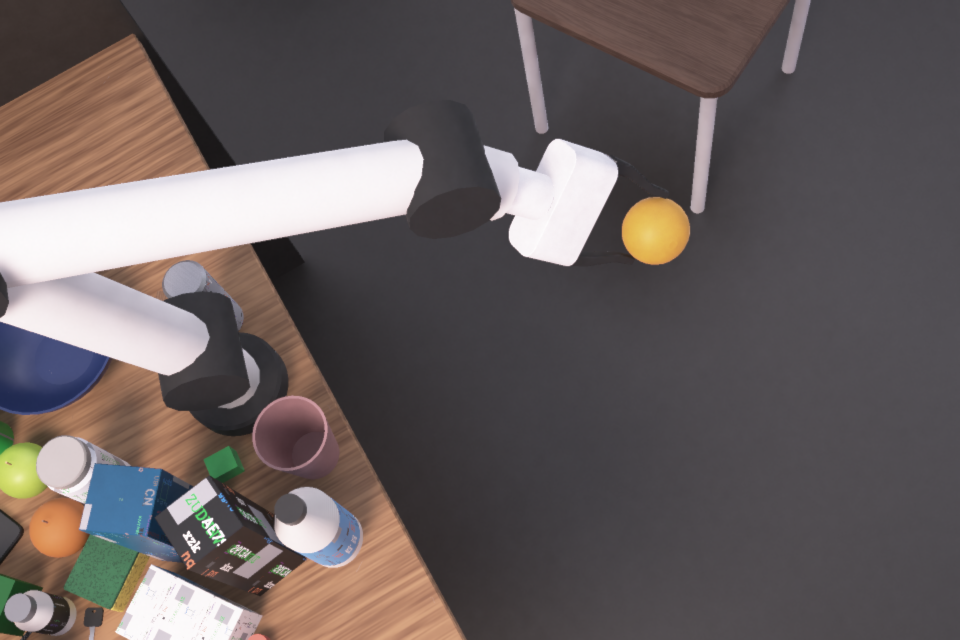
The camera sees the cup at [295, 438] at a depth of 129 cm.
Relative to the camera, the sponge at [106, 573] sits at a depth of 123 cm.
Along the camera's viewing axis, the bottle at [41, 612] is 119 cm out.
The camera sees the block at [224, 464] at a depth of 127 cm.
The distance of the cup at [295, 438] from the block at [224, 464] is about 9 cm.
